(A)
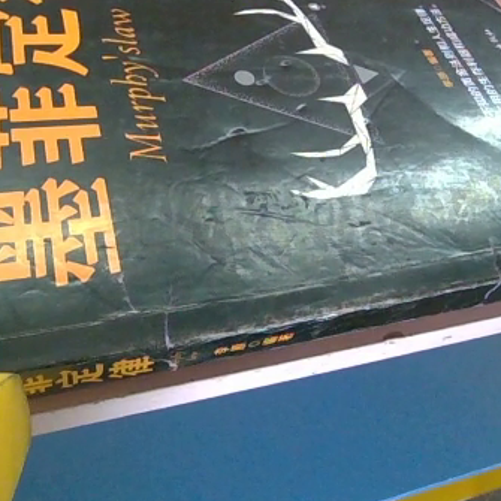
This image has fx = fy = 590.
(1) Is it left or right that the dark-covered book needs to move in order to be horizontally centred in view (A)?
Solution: Right.
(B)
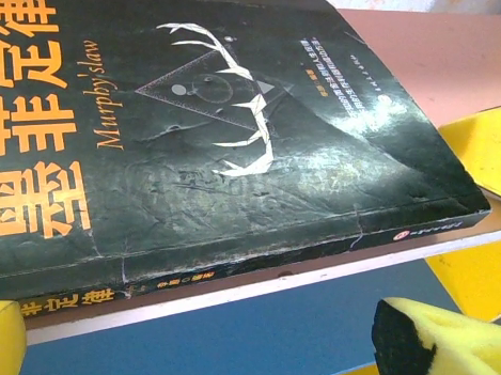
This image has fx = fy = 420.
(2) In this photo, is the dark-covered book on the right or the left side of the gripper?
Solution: Left.
